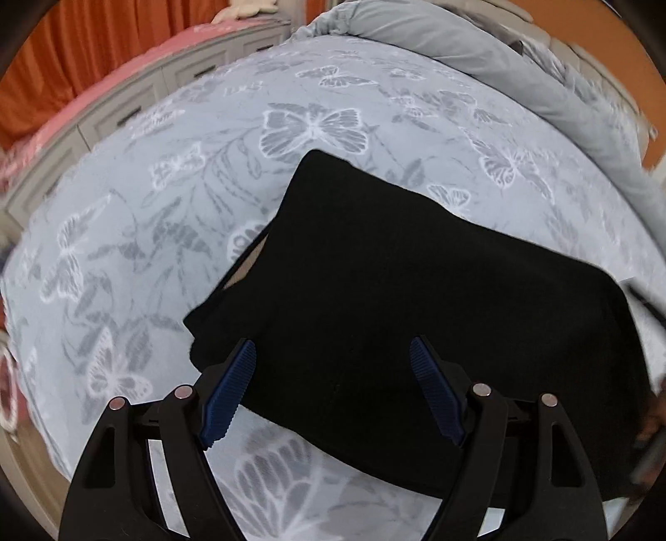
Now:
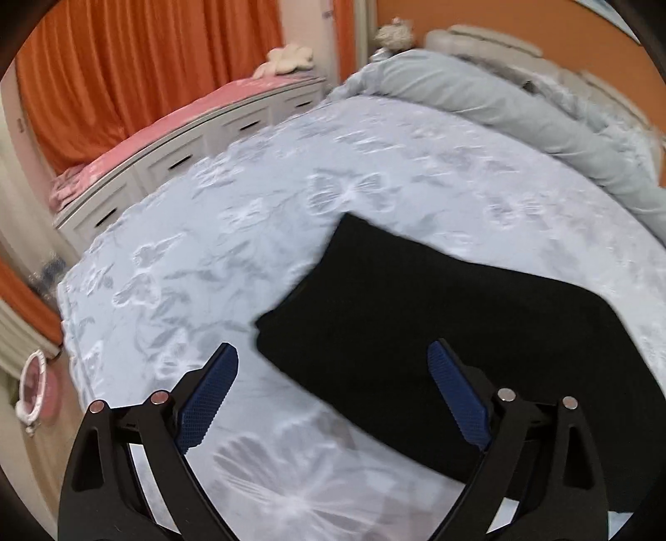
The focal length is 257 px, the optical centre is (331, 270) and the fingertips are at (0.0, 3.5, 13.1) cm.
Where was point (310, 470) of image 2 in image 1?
[283, 509]
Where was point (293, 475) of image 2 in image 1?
[265, 516]
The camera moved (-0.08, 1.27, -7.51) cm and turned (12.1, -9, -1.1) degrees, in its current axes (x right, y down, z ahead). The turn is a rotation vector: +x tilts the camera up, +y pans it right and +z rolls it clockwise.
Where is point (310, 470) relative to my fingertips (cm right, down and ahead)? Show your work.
Same point in image 1: (283, 509)
Lens distortion: too large to triangulate
Depth ≈ 14.7 cm
Right of the camera ≈ -1.5 cm
Down from the camera ≈ 14.8 cm
From the fingertips = (right, down, depth) − fingertips = (-1.5, 14.8, 14.7) − (0.0, 3.5, 13.1) = (-1.5, 11.3, 1.6) cm
Between the fingers? no
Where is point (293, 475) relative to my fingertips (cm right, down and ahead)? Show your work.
Same point in image 1: (265, 516)
Lens distortion: too large to triangulate
Depth ≈ 14.4 cm
Right of the camera ≈ -2.8 cm
Down from the camera ≈ 15.2 cm
From the fingertips = (right, down, depth) − fingertips = (-2.8, 15.2, 14.4) − (0.0, 3.5, 13.1) = (-2.8, 11.7, 1.3) cm
Between the fingers? no
